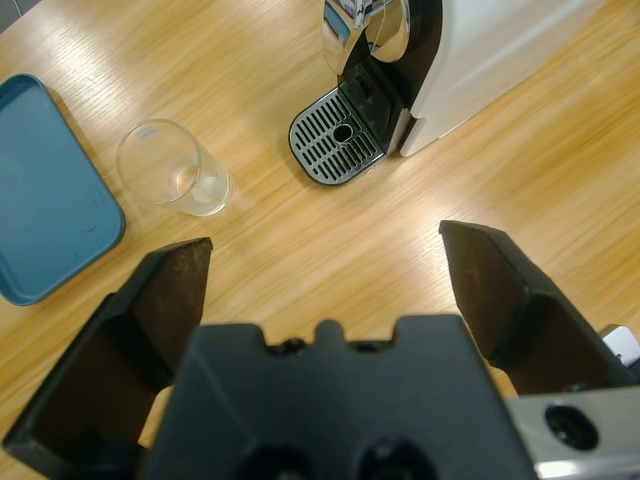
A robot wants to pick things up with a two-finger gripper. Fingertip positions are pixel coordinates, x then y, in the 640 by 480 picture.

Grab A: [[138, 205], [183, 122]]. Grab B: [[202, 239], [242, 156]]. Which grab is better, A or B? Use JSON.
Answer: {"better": "A", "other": "slips"}

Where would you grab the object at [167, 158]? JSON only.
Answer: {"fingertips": [[147, 212], [195, 126]]}

